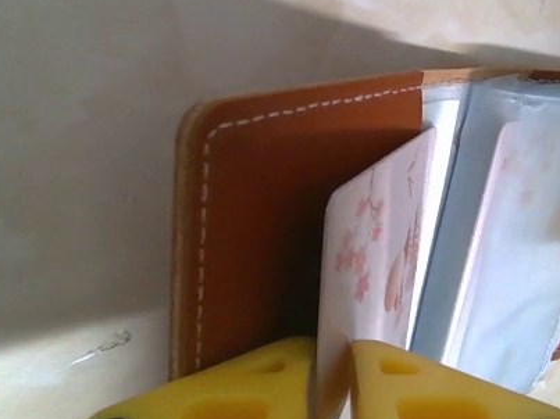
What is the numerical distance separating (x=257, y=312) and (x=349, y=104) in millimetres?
38

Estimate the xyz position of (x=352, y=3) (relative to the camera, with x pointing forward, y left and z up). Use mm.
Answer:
(100, -14, 39)

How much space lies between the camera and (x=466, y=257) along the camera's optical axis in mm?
122

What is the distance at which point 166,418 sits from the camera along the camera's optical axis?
0.07 m

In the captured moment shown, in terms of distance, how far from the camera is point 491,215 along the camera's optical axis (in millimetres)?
120

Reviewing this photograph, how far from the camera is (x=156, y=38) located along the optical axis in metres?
0.09

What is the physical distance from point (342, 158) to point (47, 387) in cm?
6.9

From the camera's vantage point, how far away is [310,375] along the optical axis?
0.08 m

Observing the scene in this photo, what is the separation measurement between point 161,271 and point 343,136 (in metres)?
0.04

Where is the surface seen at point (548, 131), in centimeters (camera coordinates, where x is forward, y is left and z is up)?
(11.9, -6.1, 1.8)

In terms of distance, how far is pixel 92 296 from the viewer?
0.336ft

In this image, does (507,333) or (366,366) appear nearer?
(366,366)

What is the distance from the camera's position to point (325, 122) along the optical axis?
3.54 inches

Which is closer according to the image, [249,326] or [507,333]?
[249,326]

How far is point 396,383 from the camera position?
0.07 m

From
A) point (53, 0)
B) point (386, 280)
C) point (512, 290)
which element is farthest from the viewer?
point (512, 290)

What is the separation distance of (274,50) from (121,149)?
0.03 m

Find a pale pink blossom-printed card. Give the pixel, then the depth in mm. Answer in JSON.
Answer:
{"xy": [374, 244], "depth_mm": 94}
